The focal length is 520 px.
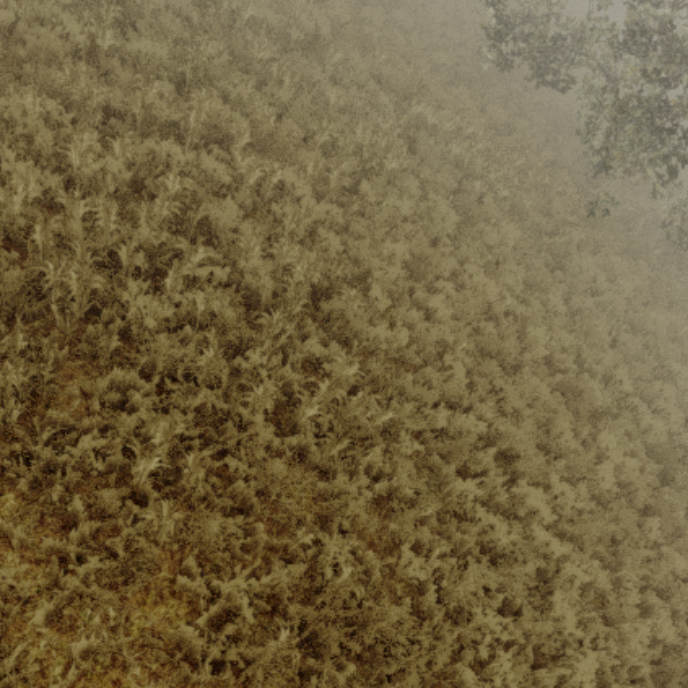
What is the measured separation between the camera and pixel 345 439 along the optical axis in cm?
584

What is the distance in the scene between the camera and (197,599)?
4808mm

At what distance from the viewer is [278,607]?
5047mm

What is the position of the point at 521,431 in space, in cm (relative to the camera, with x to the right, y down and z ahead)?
(269, 134, 754)

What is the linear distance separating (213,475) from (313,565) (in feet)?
4.78

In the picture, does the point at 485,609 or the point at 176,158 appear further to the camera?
the point at 176,158

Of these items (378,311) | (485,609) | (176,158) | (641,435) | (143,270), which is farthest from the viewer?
(641,435)

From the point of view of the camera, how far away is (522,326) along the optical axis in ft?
31.9

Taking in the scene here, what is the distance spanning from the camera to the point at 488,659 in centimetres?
558

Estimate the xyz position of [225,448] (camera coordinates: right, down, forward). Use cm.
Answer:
(-128, 117, 574)

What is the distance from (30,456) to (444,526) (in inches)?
182

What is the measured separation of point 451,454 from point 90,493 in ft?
14.6

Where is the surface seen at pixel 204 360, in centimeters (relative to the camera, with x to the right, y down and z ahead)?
(-150, 21, 583)

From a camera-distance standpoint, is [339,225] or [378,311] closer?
[378,311]

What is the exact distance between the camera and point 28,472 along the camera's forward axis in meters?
4.72

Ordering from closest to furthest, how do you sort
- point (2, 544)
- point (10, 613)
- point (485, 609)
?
point (10, 613), point (2, 544), point (485, 609)

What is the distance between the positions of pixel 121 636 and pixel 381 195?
8.29m

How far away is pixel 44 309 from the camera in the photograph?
5853mm

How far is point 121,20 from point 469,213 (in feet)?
23.5

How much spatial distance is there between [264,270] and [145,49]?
457cm

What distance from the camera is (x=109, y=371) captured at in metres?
5.97

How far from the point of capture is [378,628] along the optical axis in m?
4.97

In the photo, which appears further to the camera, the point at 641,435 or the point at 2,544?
the point at 641,435
